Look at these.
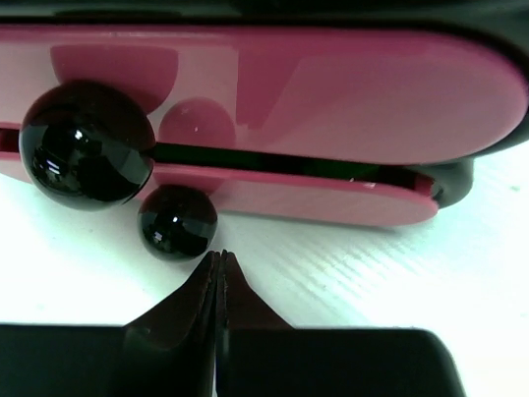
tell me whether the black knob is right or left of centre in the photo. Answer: left
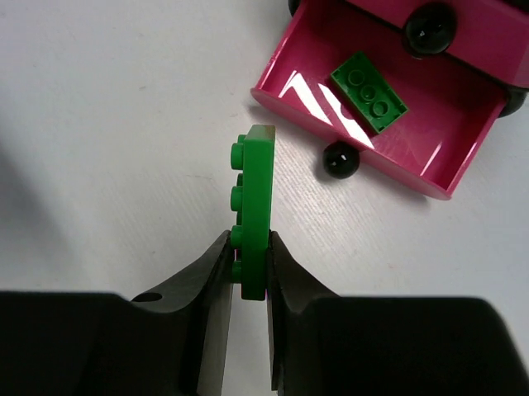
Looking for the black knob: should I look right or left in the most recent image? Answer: right
